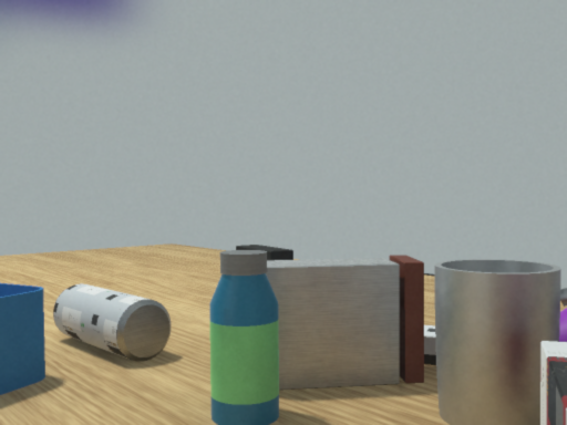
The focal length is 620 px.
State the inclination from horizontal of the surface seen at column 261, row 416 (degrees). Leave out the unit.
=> 90
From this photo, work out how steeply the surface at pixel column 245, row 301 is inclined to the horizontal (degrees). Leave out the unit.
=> 67
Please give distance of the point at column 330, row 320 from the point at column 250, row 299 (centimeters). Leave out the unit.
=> 10
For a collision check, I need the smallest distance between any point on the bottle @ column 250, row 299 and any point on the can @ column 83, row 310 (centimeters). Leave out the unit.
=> 13
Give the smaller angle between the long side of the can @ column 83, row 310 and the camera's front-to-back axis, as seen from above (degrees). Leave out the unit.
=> 43
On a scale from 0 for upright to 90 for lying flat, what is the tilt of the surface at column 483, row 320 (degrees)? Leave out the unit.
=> 1
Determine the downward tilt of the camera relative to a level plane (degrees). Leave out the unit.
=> 2
